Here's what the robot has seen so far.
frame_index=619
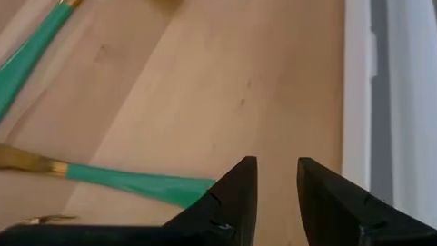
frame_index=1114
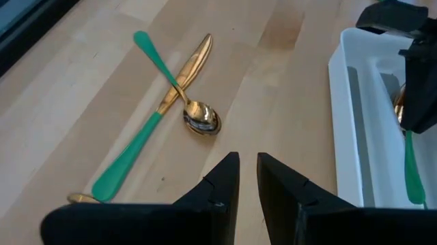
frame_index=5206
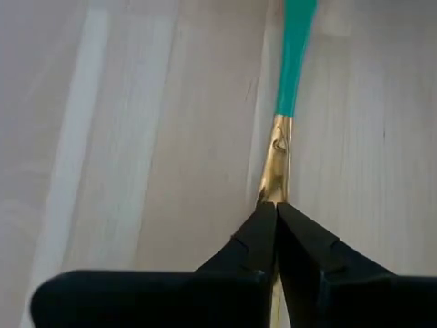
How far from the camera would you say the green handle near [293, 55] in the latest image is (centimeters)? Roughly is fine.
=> 14 centimetres
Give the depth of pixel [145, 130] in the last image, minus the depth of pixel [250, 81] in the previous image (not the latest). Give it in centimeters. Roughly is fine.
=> -13 centimetres
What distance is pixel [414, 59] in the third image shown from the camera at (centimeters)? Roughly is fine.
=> 15 centimetres
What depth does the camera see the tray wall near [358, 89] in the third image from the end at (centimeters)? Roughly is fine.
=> 22 centimetres
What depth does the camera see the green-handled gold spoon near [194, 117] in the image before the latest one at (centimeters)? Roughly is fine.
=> 23 centimetres
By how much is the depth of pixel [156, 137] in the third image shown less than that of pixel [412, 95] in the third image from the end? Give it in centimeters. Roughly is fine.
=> 7 centimetres
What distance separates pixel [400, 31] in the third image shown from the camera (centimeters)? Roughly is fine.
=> 15 centimetres
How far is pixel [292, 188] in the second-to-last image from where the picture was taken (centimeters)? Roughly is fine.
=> 7 centimetres
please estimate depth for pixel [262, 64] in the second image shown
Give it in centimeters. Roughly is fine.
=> 28 centimetres
